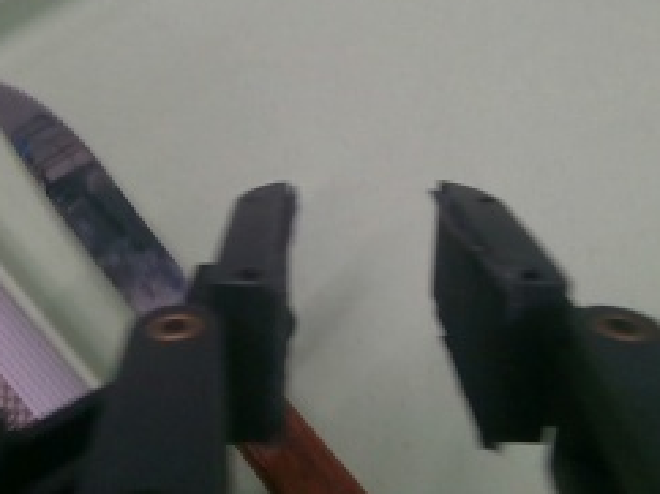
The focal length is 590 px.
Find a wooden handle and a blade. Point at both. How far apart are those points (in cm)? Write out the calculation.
Wooden handle: pixel (309, 481), depth ≈ 11.5 cm
Blade: pixel (132, 257), depth ≈ 14.0 cm
Offset across the image ≈ 5.9 cm
Depth offset = 14.0 - 11.5 = 2.5 cm
Distance = √(offset across the image² + depth offset²) = √(5.9² + 2.5²) = 6.4 cm
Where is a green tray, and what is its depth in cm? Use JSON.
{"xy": [582, 45], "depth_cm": 18.7}
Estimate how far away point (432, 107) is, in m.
0.171
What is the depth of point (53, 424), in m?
0.065
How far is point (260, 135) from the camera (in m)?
0.162
